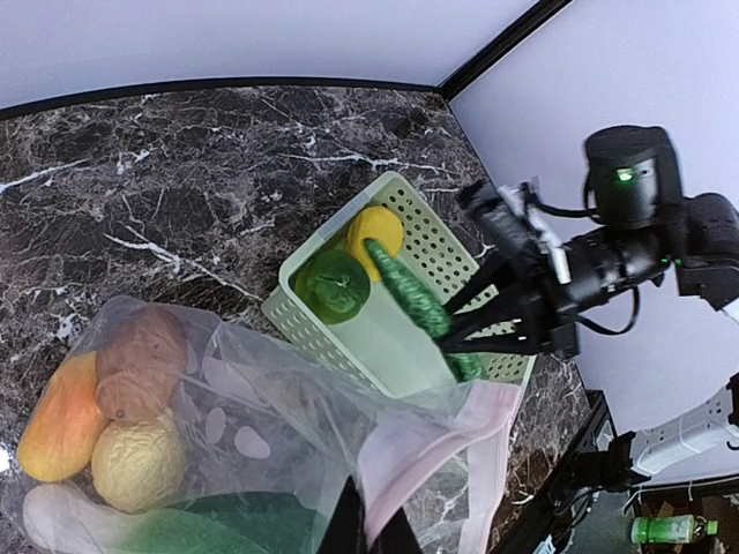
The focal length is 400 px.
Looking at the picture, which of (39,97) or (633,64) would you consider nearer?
(39,97)

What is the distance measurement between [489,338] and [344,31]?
1.514 ft

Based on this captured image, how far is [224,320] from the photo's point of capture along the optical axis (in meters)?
0.357

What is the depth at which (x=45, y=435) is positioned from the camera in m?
0.185

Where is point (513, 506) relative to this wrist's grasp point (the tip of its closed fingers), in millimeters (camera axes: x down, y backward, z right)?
(272, -382, 218)

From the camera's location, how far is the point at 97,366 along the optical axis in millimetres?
225

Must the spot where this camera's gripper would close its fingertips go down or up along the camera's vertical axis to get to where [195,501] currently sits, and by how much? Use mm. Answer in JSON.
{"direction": "down", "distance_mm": 94}

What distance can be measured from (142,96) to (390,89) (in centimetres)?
41.9

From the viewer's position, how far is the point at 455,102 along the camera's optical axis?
2.607ft

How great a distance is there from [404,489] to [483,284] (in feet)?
0.799

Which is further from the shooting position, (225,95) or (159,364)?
(225,95)

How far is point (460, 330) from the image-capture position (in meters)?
0.297

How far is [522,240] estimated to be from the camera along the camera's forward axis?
0.805 ft

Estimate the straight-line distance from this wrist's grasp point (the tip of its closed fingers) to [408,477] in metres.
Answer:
0.017

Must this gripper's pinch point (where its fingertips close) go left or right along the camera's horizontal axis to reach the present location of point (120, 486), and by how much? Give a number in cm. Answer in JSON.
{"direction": "left", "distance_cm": 15.3}

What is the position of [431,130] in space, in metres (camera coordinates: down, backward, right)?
(-0.260, -0.659, 0.127)

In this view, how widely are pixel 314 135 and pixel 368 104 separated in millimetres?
143

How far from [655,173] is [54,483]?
45.2 centimetres

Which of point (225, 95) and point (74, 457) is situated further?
point (225, 95)

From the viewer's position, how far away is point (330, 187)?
485mm

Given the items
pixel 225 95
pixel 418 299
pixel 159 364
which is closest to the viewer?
pixel 159 364

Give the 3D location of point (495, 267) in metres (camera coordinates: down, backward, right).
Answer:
(-0.009, -0.293, 0.105)

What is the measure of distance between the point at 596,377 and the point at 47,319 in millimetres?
906

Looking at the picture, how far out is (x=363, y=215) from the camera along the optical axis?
0.423m

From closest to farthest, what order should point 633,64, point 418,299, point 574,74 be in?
point 418,299, point 633,64, point 574,74

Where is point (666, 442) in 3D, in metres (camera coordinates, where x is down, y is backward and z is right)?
(0.226, -0.399, 0.424)

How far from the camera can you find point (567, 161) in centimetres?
65.6
